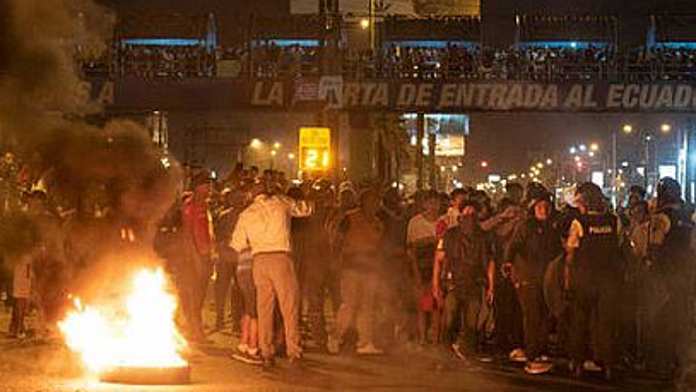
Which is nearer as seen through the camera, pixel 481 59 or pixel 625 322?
pixel 625 322

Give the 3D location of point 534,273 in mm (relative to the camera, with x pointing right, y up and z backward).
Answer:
(1998, -825, -14833)

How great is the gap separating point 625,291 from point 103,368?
18.7ft

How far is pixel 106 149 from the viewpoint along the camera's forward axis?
1327 cm

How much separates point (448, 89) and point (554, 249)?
731 inches

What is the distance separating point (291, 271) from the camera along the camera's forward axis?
14.4m

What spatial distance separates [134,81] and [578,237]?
1916 centimetres

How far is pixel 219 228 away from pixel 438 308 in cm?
323

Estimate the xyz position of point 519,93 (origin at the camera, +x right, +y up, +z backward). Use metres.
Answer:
(4.06, 2.44, -32.83)

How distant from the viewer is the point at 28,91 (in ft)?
33.6

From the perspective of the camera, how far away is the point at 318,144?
26.6m

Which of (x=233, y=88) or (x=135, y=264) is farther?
(x=233, y=88)

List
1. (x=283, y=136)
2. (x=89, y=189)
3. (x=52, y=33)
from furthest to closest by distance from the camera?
(x=283, y=136) → (x=89, y=189) → (x=52, y=33)

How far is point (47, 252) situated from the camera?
1554 centimetres

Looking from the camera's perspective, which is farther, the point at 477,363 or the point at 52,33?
the point at 477,363

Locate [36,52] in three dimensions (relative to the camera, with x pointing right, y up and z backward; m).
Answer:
(-2.23, 1.03, -9.88)

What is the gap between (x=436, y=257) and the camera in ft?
51.6

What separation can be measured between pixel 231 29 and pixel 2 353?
183 ft

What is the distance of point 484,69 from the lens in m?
43.0

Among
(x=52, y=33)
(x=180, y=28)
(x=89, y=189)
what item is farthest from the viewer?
(x=180, y=28)

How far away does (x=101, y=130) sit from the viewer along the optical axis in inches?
521

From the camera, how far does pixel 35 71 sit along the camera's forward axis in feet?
32.8

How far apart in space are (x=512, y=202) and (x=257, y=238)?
149 inches
